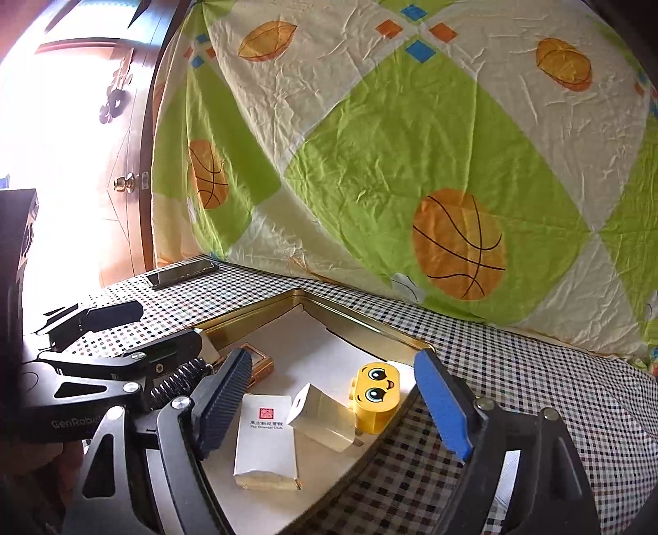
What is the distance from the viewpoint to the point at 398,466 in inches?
6.20

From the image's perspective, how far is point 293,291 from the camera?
323mm

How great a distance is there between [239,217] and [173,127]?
13.61 inches

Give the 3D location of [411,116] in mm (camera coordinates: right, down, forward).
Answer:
(115, -241, 295)

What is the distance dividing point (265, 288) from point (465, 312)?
1.147ft

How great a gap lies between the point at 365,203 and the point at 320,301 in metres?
0.165

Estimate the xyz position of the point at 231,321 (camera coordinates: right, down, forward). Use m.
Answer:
(-0.111, 0.042, 0.261)

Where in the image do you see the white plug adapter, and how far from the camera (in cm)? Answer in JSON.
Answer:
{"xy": [323, 414], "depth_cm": 17.1}

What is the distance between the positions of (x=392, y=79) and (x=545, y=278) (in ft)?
1.256

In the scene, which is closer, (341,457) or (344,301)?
(341,457)

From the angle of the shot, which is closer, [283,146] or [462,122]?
[462,122]

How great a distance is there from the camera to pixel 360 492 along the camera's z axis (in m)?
0.135

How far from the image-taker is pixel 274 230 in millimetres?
467

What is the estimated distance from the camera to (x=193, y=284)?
0.431 m

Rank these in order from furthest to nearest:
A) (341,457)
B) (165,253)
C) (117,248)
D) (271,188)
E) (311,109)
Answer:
(117,248), (165,253), (271,188), (311,109), (341,457)

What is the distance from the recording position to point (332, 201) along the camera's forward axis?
1.294 ft

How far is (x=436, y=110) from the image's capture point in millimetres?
278

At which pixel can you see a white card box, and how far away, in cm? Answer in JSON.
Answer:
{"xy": [265, 440], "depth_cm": 14.4}

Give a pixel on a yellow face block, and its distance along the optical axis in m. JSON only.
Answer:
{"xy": [376, 397], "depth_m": 0.185}

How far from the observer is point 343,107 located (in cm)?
32.4
